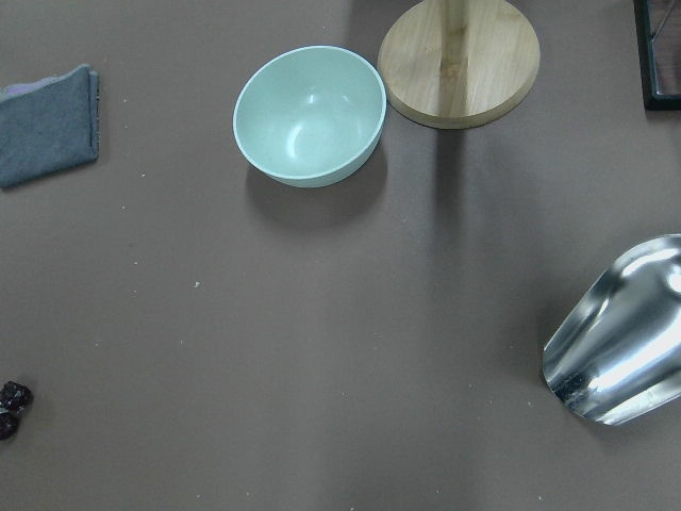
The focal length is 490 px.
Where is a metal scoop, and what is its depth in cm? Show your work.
Location: (613, 356)
Edges: (611, 266), (611, 424)
Apparent size = 424 - 266 = 158 px
True size ≈ 10.8 cm
Depth = focal length · true size / apparent size = 490 · 10.8 / 158 = 33.5 cm
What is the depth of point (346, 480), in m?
0.370
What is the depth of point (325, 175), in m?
0.397
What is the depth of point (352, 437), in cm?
37.9
